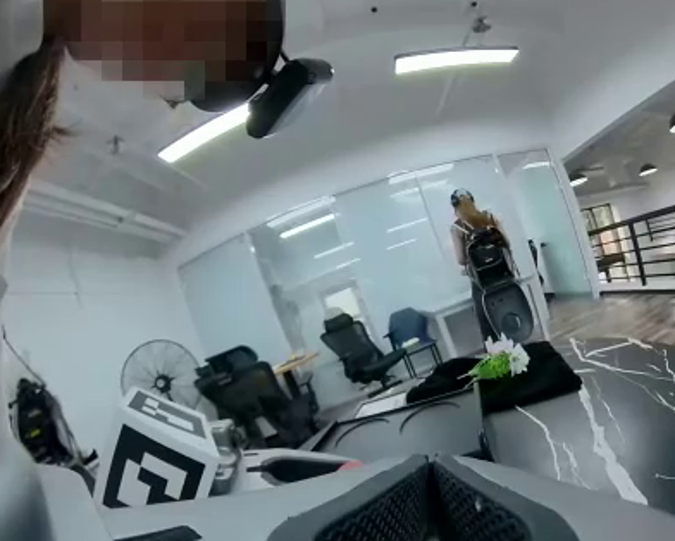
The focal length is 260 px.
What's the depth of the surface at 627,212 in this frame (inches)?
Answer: Approximately 118.1 inches
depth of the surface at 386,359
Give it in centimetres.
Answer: Approximately 237.6 centimetres
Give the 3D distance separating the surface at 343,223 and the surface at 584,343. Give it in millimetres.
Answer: Approximately 2980 millimetres
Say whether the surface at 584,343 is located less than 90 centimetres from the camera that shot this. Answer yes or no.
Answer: Yes
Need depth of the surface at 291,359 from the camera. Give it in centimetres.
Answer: Approximately 286.3 centimetres
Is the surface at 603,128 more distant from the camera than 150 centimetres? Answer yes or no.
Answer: Yes
